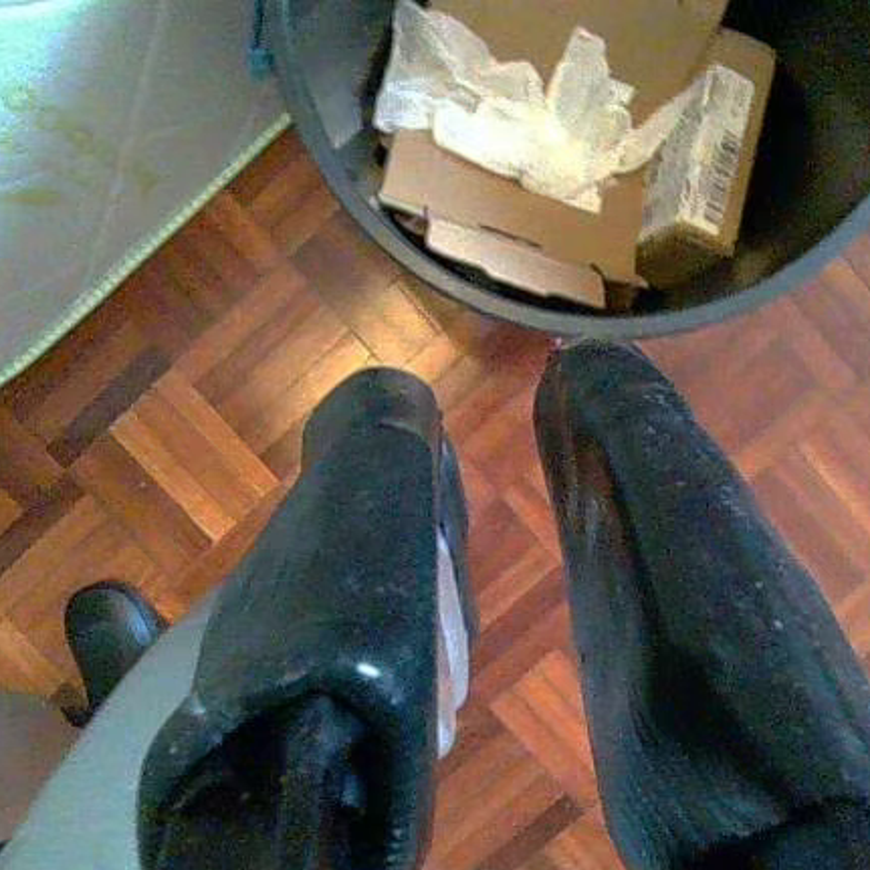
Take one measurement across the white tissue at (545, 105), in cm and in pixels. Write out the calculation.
Physical size ≈ 16.7 cm
Endpoints: (394, 44), (655, 149)
Size in the image = √((655 - 394)² + (149 - 44)²) = 281 px
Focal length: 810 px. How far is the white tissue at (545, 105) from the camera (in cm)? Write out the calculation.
Depth = focal length · physical size / size in the image = 810 · 16.7 / 281 = 48.1 cm
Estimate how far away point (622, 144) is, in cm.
48.7
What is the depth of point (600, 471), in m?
0.07
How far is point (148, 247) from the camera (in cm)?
63.5
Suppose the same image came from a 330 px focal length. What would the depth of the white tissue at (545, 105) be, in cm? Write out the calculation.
Depth = focal length · physical size / size in the image = 330 · 16.7 / 281 = 19.6 cm
